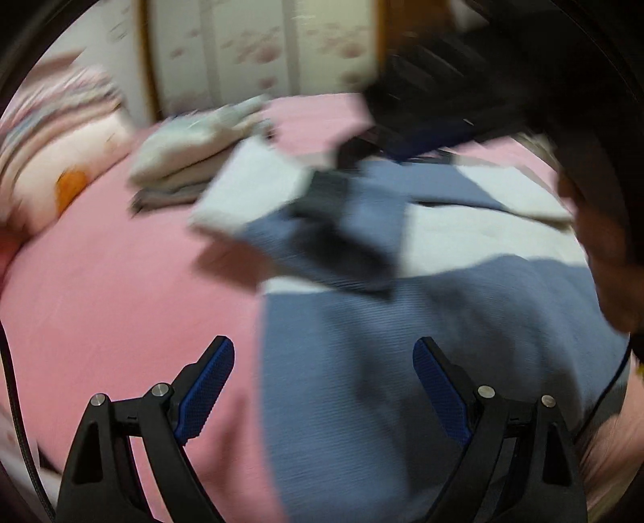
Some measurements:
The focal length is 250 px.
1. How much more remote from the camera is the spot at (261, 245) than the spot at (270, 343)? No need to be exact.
3 cm.
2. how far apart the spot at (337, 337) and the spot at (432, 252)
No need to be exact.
11 cm.
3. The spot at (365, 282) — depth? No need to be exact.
17 cm.
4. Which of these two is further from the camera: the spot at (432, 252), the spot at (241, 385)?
The spot at (432, 252).
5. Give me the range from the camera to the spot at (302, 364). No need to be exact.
13 cm.
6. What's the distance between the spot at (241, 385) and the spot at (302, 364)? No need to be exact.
4 cm.
